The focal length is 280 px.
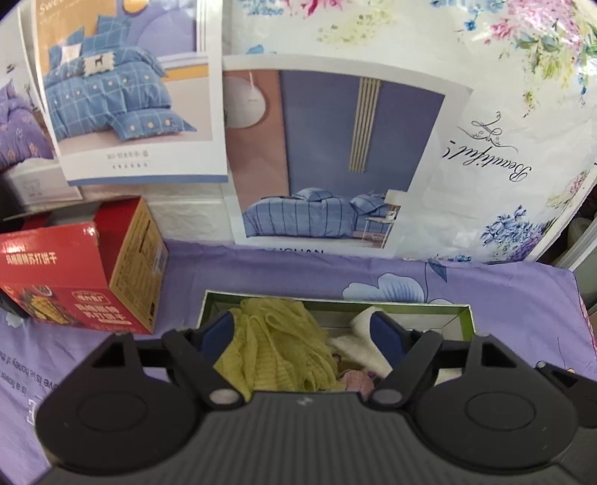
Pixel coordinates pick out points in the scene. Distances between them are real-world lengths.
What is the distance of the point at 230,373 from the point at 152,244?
200 mm

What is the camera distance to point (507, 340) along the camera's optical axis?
0.30m

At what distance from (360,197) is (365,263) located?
0.11 m

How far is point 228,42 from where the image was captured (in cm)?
15.9

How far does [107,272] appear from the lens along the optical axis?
8.07 inches

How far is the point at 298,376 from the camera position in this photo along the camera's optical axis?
0.18 m

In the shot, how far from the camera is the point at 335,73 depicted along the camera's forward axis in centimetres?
16.0

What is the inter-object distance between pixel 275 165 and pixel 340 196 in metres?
0.07

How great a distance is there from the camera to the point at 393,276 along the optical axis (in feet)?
1.15

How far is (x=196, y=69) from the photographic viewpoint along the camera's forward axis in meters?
0.16

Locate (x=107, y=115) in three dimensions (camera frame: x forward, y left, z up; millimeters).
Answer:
(177, 176, 116)

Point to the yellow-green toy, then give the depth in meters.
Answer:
(276, 347), 0.183 meters

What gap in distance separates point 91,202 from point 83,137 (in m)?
0.10

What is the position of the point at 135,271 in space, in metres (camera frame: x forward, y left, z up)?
(0.252, 0.181, -0.025)

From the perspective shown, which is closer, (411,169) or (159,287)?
(411,169)

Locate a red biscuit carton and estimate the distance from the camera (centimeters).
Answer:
(75, 276), 18.8 centimeters

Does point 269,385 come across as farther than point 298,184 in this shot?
No

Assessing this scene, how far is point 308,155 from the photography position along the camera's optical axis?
232 mm

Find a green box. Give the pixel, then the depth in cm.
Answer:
[463,317], 26.2 cm

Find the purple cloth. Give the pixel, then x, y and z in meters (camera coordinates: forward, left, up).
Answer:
(522, 298), at (0.332, -0.334, -0.079)

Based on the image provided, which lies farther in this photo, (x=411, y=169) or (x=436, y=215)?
(x=436, y=215)

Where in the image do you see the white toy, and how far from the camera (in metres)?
[362, 343], 0.238 metres
